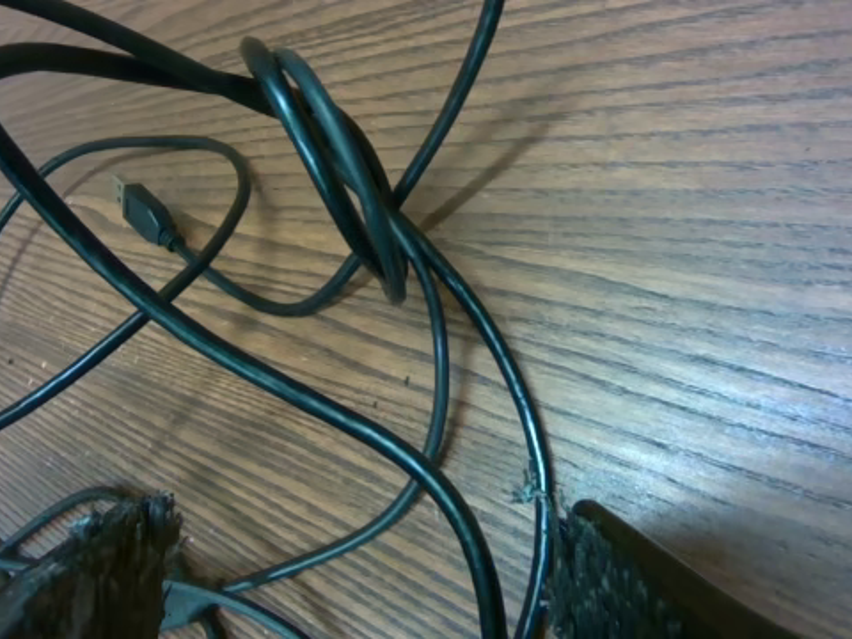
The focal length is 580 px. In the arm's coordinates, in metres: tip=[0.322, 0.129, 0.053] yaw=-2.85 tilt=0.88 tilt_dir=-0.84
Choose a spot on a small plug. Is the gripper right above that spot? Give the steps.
Small plug: at (148, 215)
Spot straight below the gripper: (486, 526)
Offset right in the picture ~ -0.126 m
Offset up in the picture ~ 0.115 m
Picture right, in the arm's axes = (cos(yaw), sin(yaw)) = (cos(-2.85), sin(-2.85)) = (-0.958, -0.287)
Picture up, in the arm's axes = (-sin(yaw), cos(yaw)) = (0.287, -0.958)
Move = offset right * picture right + offset up * picture up = -0.126 * (-0.958, -0.287) + 0.115 * (0.287, -0.958) = (0.154, -0.074) m
New position = tip + move = (0.322, 0.129) + (0.154, -0.074) = (0.476, 0.055) m
Distance to move = sqrt(0.154**2 + (-0.074)**2) = 0.171 m
Lined up (within 0.02 m)? 0.171 >= 0.02, so no
